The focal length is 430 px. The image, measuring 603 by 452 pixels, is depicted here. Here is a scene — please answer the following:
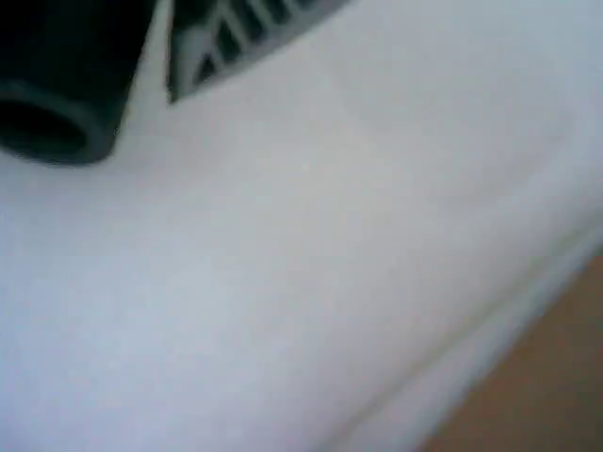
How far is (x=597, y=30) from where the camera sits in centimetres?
10.9

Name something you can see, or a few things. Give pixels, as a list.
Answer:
- black sleeve (52, 93)
